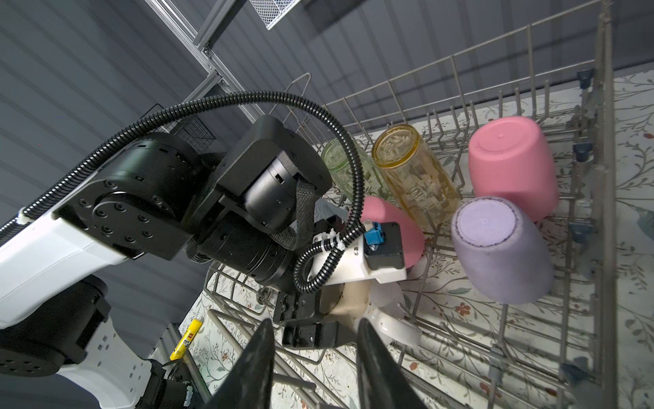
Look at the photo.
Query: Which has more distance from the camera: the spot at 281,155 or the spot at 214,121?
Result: spot at 214,121
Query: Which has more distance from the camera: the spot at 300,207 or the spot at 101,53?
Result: spot at 101,53
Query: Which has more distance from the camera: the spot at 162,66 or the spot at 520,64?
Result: spot at 162,66
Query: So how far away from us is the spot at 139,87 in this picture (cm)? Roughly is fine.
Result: 69
